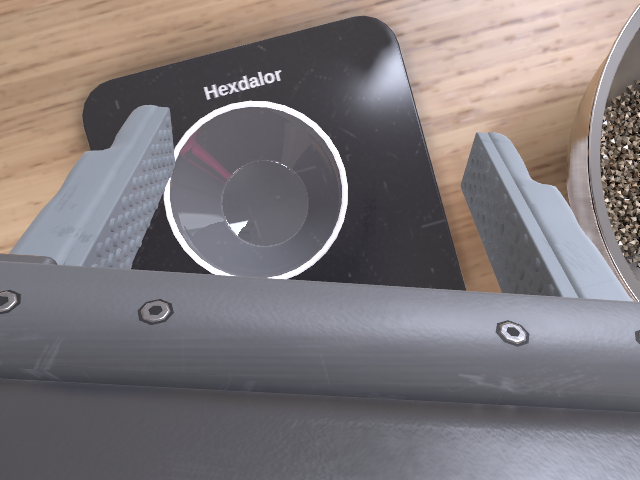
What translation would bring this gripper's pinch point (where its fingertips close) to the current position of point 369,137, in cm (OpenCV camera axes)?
(2.5, -2.5, 11.1)

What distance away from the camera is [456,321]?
0.07 meters

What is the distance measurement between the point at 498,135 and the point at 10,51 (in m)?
0.26

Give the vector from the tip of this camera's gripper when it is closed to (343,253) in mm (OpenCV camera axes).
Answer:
(12, 36, 111)

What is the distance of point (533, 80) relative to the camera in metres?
0.30

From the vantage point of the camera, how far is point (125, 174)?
4.81 inches

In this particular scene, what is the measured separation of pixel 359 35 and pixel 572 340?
0.763 ft

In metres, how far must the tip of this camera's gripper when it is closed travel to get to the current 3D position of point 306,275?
0.12

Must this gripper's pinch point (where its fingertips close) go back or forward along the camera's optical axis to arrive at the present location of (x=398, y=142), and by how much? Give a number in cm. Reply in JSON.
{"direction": "forward", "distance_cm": 11.2}

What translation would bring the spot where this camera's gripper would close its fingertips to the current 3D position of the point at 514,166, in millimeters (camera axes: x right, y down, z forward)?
(52, 9, -21)

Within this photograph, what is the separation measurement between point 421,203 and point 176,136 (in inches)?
5.22

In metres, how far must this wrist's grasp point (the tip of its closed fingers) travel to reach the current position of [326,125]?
0.11

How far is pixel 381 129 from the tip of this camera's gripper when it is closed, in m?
0.12

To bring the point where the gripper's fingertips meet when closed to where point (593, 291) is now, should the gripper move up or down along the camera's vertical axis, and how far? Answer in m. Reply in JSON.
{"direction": "down", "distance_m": 0.039}

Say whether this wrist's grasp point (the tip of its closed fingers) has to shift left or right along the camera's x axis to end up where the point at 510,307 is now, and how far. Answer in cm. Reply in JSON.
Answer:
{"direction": "right", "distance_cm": 2.8}

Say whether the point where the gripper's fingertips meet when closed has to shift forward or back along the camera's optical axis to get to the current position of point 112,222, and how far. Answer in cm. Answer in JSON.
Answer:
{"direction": "back", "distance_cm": 5.1}

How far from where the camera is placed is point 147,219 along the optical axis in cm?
13.6

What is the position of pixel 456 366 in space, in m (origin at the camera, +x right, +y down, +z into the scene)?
(0.018, 0.017, 0.068)

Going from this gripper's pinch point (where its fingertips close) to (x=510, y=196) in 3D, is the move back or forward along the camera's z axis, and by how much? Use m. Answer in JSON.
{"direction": "back", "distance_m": 0.032}

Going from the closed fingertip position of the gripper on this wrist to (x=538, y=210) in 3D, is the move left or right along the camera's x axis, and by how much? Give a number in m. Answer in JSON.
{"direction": "right", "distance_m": 0.051}
